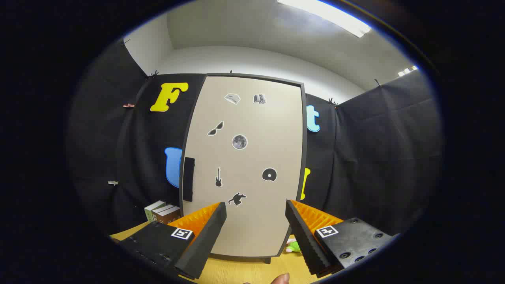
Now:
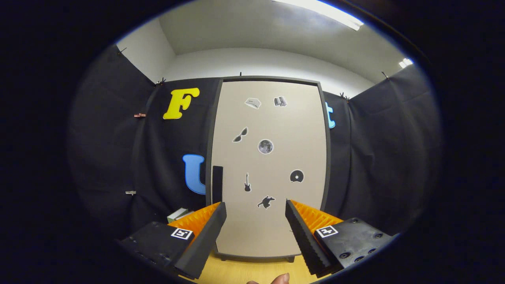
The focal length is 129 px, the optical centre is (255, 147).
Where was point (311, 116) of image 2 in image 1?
[290, 115]
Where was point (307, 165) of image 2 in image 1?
[280, 164]
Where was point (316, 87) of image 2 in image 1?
[299, 88]
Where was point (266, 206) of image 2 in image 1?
[236, 203]
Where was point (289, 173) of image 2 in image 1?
[262, 171]
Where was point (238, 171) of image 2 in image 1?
[209, 165]
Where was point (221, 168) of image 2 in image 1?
[192, 160]
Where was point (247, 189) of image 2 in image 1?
[218, 184]
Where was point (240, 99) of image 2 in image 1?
[220, 93]
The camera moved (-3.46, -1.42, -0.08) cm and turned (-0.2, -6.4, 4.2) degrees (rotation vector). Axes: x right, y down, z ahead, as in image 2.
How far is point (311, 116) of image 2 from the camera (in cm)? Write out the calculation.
In image 1: (290, 115)
Lens distortion: too large to triangulate
Depth by eye ~ 37.9 cm
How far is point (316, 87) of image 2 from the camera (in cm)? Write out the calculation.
In image 1: (299, 88)
Lens distortion: too large to triangulate
Depth by eye ~ 39.7 cm
